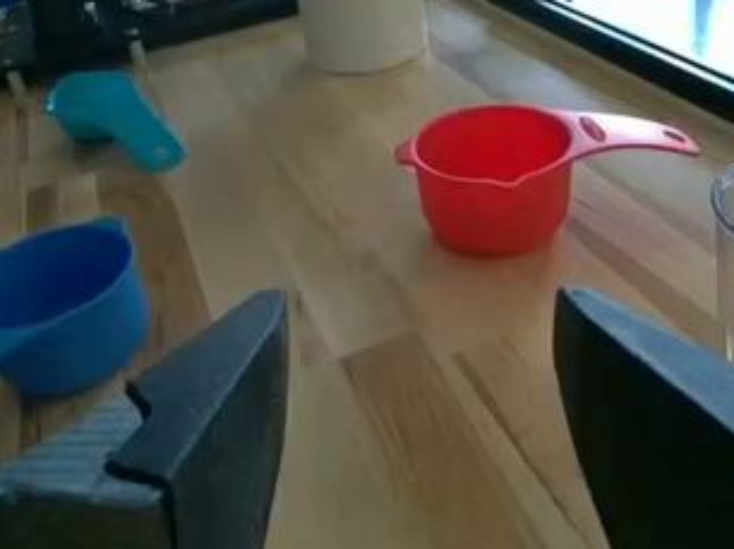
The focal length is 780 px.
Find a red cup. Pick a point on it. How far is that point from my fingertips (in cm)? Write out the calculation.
Where the fingertips would meet: at (431, 319), depth ~ 10.9 cm
Red cup: at (495, 152), depth ~ 40.2 cm
Ahead = object depth - fingertip depth = 40.2 - 10.9 = 29.3 cm
Right of the fingertips ~ 6.1 cm
Down from the fingertips ~ -3.7 cm
Total distance = sqrt(ahead**2 + right**2 + down**2) = sqrt(29.3**2 + 6.1**2 + (-3.7)**2) = 30.2 cm
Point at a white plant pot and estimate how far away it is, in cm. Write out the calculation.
Position in the image: (361, 13)
Edge pixels: (303, 21), (424, 4)
Size in pixels = sqrt((424 - 303)**2 + (21 - 4)**2) = 122 px
Physical size ~ 9.5 cm
Distance from the camera = focal length * physical size / size in pixels = 780 * 9.5 / 122 = 60.7 cm
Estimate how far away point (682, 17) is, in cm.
300.4
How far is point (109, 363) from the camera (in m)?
0.337
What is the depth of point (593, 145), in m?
0.366
